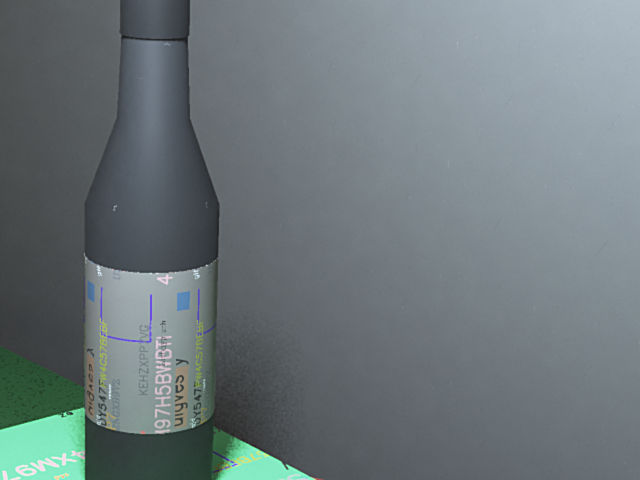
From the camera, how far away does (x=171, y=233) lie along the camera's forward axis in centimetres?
62.3

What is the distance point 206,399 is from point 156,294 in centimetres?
6.1

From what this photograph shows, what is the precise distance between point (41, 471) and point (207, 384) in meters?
0.102

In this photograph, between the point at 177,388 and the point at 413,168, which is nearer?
the point at 177,388

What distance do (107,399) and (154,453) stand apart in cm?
3.2

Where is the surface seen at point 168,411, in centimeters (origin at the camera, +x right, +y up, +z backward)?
(-6.7, -7.6, -64.5)

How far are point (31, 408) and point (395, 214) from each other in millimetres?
292

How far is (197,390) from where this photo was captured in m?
0.652

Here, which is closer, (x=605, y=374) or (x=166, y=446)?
(x=166, y=446)

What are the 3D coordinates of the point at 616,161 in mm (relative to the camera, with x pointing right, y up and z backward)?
(155, 41, -756)

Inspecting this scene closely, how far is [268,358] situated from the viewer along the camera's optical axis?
98.1 centimetres

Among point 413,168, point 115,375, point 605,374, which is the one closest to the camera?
point 115,375

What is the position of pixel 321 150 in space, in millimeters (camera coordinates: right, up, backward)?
(1, 56, -911)

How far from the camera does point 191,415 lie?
653 millimetres

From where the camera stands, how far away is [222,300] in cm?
100.5

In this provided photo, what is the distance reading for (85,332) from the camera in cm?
65.4

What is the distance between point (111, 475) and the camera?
0.655 metres

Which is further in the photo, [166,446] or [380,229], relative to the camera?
[380,229]

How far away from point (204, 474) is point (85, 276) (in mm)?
108

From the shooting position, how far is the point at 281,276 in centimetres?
95.7

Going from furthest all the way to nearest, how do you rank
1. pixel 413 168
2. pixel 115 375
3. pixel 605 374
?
pixel 413 168 > pixel 605 374 > pixel 115 375

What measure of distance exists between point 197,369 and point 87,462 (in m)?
0.071

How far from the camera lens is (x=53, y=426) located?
0.748m
